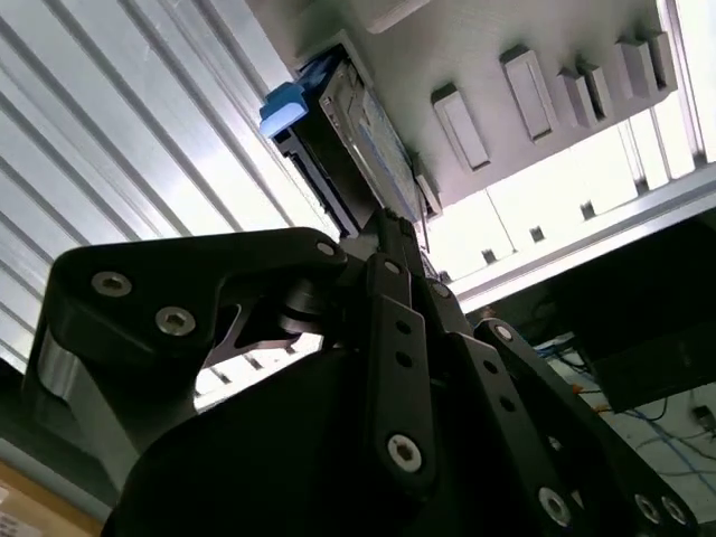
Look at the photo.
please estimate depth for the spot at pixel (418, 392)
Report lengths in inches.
Depth: 3.1 inches.
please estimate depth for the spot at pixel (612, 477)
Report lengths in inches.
Depth: 3.3 inches.
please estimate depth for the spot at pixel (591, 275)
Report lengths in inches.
Depth: 50.8 inches.
